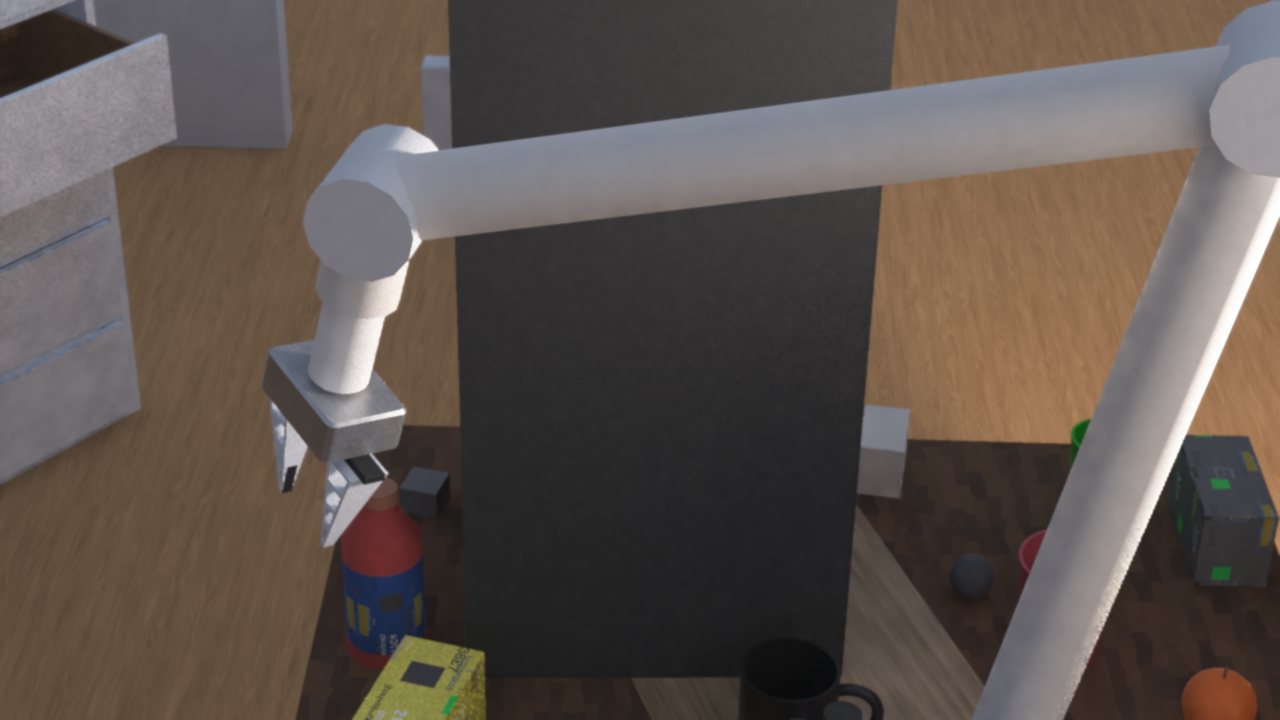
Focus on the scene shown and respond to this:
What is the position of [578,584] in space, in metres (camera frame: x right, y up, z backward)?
(-0.050, -0.184, -1.890)

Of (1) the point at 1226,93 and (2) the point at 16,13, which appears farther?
(2) the point at 16,13

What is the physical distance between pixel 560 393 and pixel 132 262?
2.12 meters

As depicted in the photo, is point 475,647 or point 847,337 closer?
point 847,337

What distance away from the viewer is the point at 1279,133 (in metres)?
1.23

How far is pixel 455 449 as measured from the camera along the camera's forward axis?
2227mm

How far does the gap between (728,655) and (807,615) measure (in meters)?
0.08

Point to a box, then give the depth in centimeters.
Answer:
(1222, 511), 203.0 centimeters

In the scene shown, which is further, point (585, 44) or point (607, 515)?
point (607, 515)

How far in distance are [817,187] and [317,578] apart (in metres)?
1.85

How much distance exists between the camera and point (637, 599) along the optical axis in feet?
6.23

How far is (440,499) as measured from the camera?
2.13 meters

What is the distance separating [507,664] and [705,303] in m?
0.39

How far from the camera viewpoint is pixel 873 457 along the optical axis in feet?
7.06

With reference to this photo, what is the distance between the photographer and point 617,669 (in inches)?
76.33

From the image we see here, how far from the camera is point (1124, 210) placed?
397.1 centimetres

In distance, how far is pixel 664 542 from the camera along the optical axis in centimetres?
186.9

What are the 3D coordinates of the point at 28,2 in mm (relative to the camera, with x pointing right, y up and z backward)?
(-783, 458, -2955)
